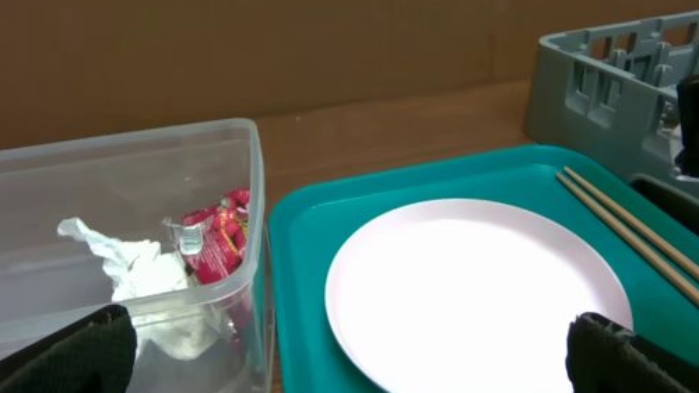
Is my hand nearer to the plate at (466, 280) or to the grey dish rack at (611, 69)?
=> plate
